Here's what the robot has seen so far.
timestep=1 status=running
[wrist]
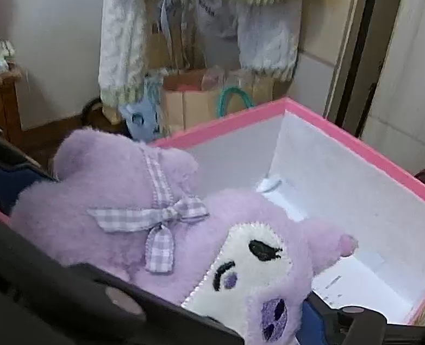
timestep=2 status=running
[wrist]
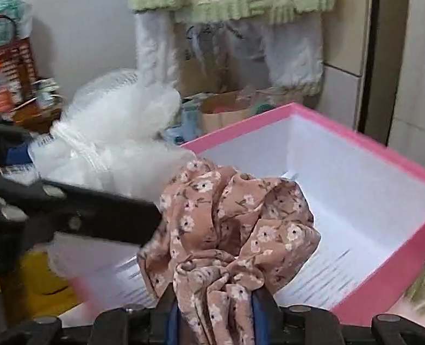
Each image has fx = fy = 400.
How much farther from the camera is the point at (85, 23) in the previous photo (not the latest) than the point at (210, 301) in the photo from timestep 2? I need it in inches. 49.9 inches
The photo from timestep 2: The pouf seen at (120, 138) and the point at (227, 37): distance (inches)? 53.8 inches
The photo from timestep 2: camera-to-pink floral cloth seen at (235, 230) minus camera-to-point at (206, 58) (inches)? -55.4 inches
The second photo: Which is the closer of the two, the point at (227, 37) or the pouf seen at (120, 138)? The pouf seen at (120, 138)
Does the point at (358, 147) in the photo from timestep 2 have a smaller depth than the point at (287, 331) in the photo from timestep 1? No
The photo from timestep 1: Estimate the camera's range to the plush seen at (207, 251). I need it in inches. 4.4 inches
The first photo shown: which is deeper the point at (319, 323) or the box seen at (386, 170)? The box seen at (386, 170)
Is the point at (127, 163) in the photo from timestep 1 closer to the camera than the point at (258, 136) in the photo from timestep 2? Yes
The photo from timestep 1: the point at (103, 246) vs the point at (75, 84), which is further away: The point at (75, 84)
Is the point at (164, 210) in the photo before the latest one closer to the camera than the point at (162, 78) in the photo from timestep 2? Yes
